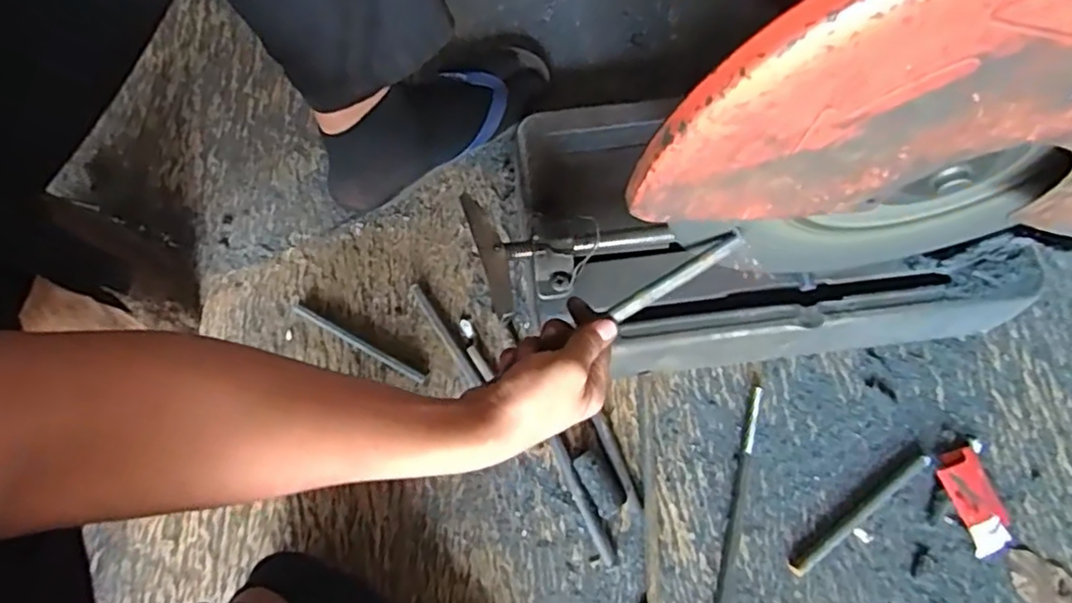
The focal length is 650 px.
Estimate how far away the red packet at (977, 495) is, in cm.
56.9
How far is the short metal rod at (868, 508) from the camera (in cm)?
56.9
